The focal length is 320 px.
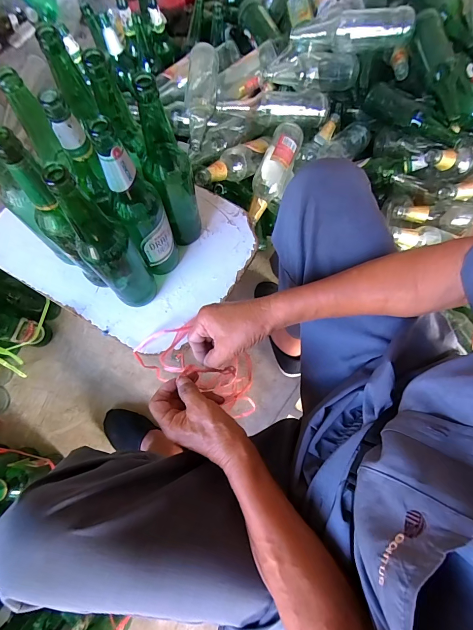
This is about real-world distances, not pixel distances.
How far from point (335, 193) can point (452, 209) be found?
459 millimetres

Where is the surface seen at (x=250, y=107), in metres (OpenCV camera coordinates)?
(0.031, -0.463, 0.764)

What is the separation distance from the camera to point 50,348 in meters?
0.804

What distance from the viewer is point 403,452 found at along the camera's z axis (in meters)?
0.250

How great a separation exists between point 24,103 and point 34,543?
469 mm

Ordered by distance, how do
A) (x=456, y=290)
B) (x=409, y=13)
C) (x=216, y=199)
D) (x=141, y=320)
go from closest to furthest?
(x=456, y=290) < (x=141, y=320) < (x=216, y=199) < (x=409, y=13)

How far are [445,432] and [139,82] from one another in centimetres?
44.7

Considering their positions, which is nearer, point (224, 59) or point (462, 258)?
point (462, 258)

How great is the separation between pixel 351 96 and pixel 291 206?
0.570m

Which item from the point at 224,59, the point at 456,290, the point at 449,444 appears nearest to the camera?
the point at 449,444

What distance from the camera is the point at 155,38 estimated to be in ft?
2.839

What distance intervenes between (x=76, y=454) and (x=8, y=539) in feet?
0.816

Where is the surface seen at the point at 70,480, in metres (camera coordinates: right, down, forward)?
(-0.175, 0.177, 0.326)

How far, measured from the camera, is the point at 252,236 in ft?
1.932

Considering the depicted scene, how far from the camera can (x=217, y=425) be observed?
35.7cm

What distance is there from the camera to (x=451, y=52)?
0.720 meters

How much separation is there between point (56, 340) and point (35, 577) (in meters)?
0.638

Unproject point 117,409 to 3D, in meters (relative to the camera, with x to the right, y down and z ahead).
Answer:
(-0.282, 0.227, 0.746)

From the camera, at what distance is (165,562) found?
0.962ft

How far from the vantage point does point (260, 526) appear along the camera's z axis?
0.313m

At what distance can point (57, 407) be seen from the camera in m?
0.763

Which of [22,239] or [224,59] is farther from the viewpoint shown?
[224,59]

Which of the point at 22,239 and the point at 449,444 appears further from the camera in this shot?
the point at 22,239
